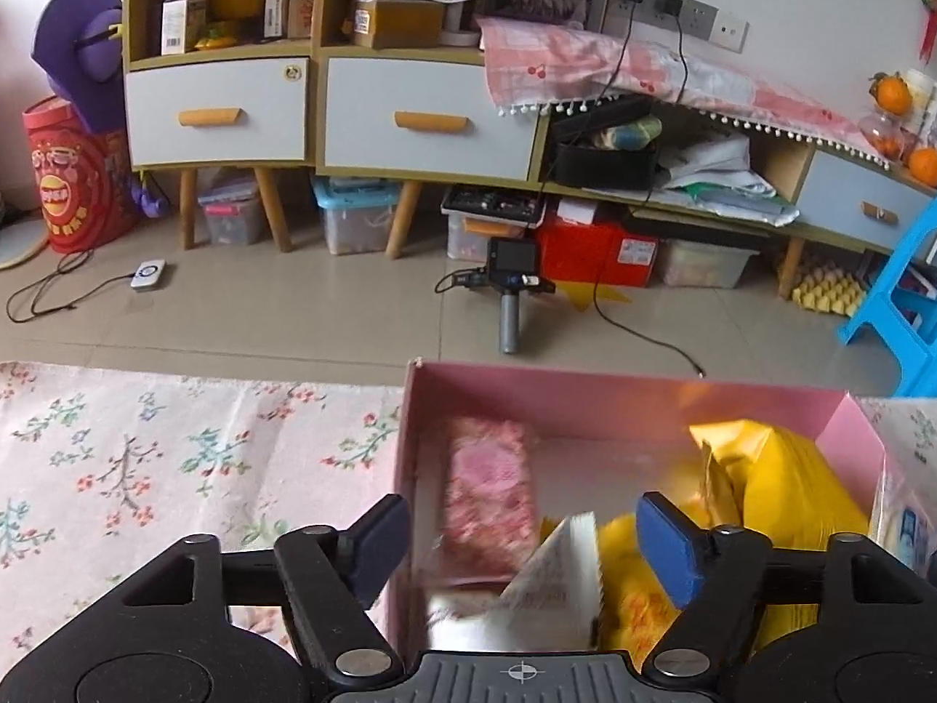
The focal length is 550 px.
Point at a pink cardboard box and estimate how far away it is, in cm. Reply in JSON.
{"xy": [614, 440], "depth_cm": 27.5}
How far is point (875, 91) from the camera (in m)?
0.992
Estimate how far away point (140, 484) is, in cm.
20.9
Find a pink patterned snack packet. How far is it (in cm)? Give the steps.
Position in the image: (488, 502)
Edges: (444, 497), (534, 500)
Apparent size = sqrt((534 - 444)^2 + (500 - 497)^2) = 90 px
Real size: about 3.5 cm
Distance from the camera = focal length * real size / apparent size = 550 * 3.5 / 90 = 21.4 cm
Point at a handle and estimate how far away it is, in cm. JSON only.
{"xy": [408, 118], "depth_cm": 79.6}
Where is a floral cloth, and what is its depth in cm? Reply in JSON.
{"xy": [73, 473], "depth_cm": 20.1}
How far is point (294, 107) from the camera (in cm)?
75.7
